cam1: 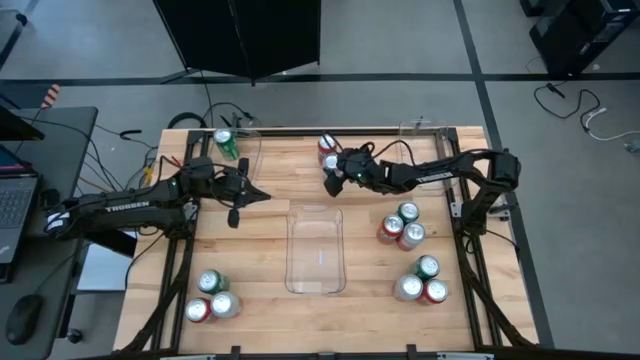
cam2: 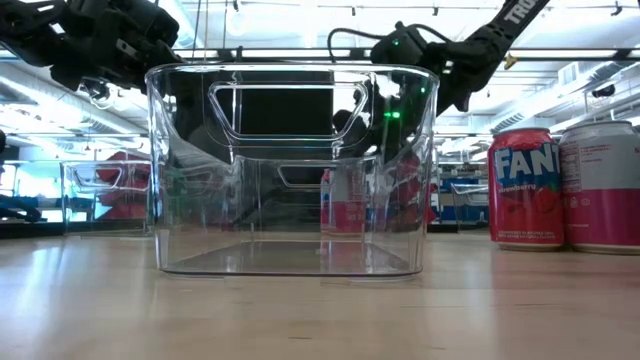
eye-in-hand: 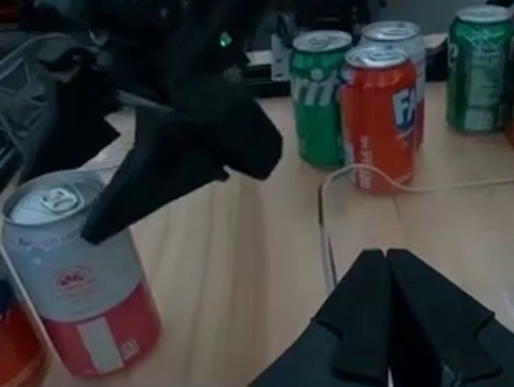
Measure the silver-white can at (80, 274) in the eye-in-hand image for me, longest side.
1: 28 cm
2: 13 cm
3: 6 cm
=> 2: 13 cm
